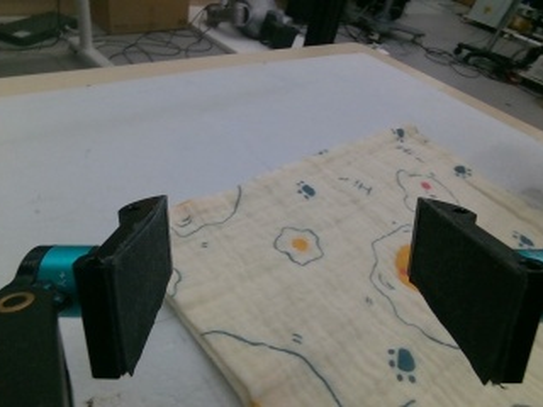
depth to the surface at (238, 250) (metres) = 0.207
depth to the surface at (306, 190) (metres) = 0.261
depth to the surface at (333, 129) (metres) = 0.339
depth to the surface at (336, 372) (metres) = 0.165
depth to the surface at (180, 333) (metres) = 0.163
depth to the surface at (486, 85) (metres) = 2.822
